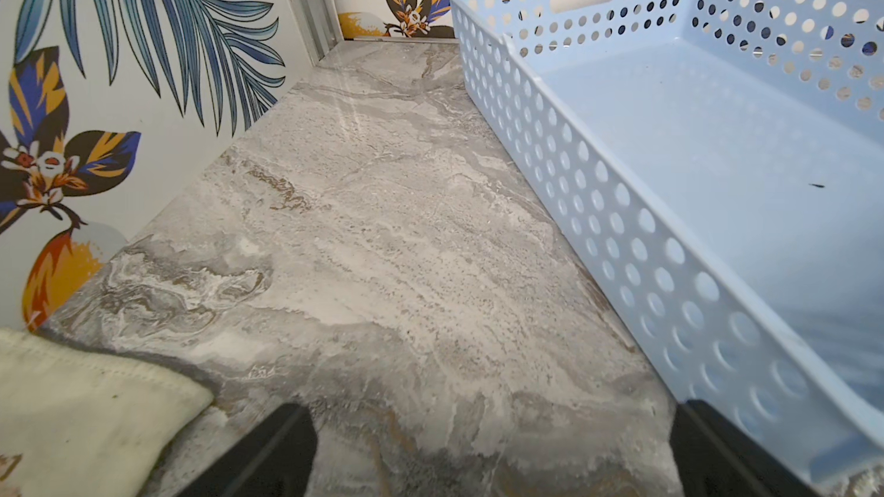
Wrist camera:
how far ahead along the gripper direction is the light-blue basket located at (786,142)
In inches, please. About 8.3 inches.
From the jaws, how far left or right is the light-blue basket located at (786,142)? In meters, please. Just about 0.212 meters to the right.
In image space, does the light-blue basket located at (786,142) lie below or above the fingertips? The light-blue basket located at (786,142) appears above the fingertips in the camera image.
